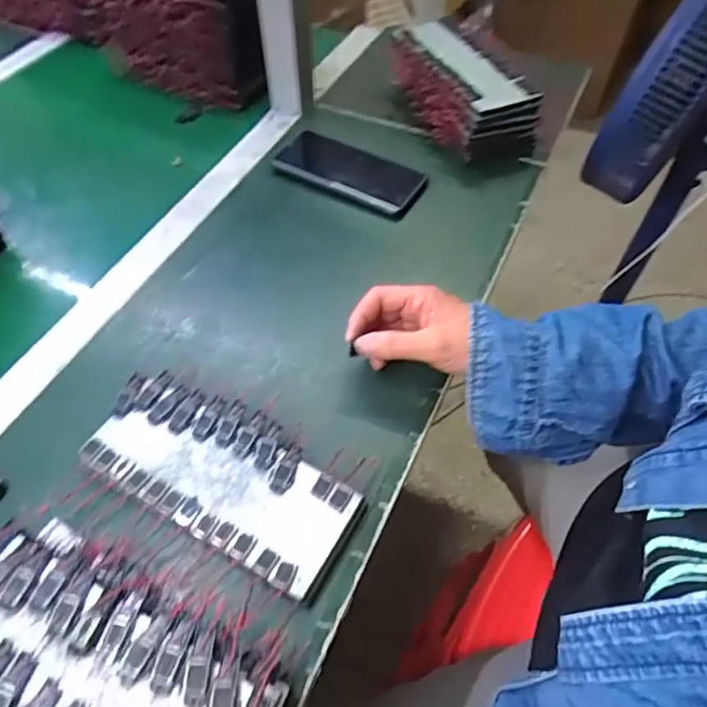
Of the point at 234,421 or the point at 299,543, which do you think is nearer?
the point at 299,543

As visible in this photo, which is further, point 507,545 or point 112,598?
point 507,545

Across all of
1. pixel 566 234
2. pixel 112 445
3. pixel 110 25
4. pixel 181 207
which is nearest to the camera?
pixel 112 445

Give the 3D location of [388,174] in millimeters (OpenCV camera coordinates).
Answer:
(39, -198, 635)

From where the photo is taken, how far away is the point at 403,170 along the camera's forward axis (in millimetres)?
641

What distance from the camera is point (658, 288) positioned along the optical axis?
149.3 centimetres

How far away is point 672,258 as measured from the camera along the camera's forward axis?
4.768 ft

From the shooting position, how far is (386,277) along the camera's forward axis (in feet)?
2.19

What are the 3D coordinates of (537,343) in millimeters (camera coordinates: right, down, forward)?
(138, -8, 429)

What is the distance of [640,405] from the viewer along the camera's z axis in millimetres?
456

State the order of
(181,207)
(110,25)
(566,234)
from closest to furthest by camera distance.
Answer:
(181,207), (110,25), (566,234)

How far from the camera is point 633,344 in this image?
1.412 ft

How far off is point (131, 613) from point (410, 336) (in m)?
0.26

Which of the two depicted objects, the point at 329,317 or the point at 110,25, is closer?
the point at 329,317

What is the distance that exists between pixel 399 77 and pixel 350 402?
46.1 centimetres

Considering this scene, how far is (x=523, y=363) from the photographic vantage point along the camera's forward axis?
0.42 m

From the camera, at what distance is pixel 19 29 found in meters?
0.86

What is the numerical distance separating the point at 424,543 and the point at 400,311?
744 mm

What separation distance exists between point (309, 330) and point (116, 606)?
0.41 m

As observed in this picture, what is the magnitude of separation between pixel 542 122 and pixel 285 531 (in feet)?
1.74

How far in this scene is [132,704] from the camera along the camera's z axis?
0.988 feet

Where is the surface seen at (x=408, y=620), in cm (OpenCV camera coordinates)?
(9.6, 46.8, 100.7)

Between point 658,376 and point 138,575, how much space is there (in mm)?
400
